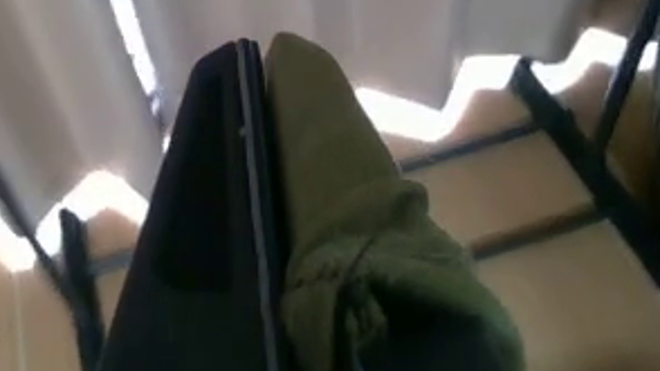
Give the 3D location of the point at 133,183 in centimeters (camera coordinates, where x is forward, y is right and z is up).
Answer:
(102.2, -28.2, 0.3)

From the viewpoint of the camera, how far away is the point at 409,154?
3.705ft

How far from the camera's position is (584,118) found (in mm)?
1125

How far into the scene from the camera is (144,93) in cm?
90.4

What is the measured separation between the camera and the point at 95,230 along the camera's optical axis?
3.508ft

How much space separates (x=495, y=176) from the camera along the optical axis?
1101 millimetres

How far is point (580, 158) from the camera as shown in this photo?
3.586 ft

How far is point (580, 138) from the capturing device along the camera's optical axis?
110.5 cm

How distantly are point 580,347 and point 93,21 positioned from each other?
701 millimetres

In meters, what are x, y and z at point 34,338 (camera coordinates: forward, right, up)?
(0.982, -0.407, -0.211)

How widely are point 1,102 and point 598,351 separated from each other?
2.593 ft

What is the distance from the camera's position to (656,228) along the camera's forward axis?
102.9 cm

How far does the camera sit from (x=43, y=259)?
2.627 feet

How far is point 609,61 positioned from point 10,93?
874mm

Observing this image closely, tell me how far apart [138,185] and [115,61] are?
0.809 feet

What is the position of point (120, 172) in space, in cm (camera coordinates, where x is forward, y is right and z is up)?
(102.3, -30.3, 1.9)
